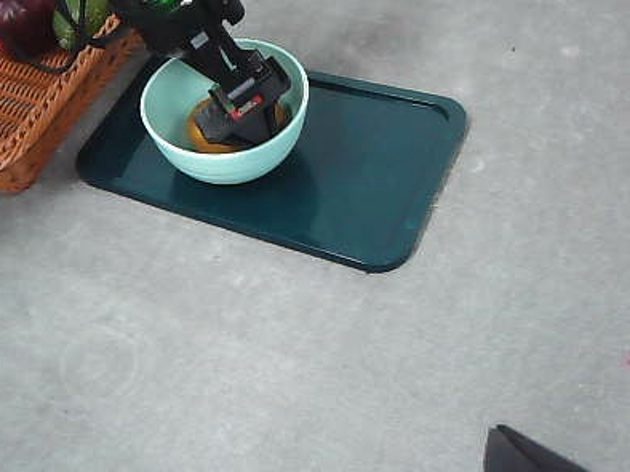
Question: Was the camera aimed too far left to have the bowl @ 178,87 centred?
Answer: No

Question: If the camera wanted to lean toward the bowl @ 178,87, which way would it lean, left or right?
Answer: Left

